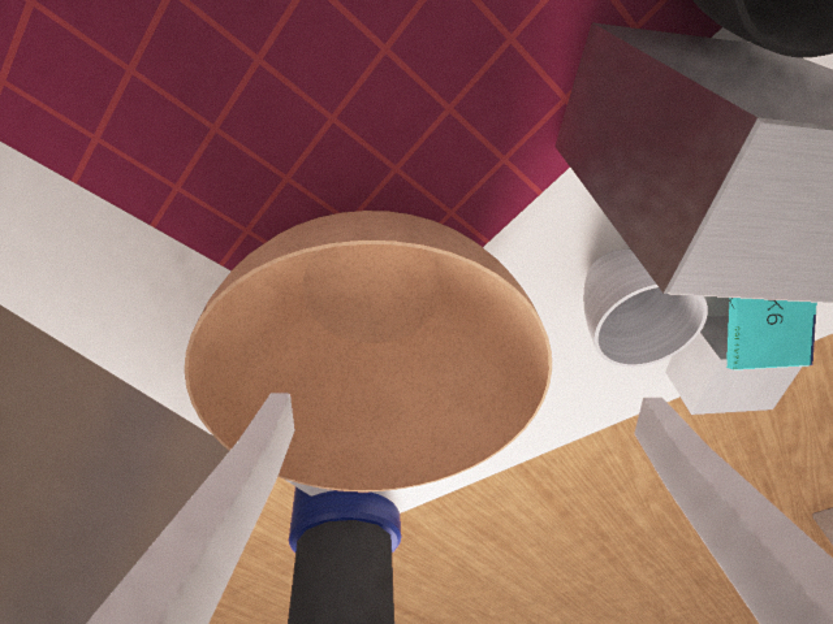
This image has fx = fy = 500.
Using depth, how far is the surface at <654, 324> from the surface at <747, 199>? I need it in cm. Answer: 15.6
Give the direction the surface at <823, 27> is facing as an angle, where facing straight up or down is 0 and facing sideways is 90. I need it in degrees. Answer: 87
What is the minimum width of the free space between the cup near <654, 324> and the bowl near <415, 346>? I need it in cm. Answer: 3.5
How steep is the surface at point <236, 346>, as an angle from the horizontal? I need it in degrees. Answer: 63
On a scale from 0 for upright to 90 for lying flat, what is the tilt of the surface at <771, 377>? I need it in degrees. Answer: 90
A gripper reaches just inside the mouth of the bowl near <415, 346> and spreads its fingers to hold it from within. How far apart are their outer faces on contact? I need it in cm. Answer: 14.7
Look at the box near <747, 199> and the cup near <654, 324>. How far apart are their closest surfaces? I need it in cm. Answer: 4.1
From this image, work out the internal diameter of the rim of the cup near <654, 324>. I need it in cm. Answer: 5.0
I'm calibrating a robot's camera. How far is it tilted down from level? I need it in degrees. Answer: 50
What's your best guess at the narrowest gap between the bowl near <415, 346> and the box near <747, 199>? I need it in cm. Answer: 3.8
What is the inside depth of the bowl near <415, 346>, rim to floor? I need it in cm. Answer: 7.0
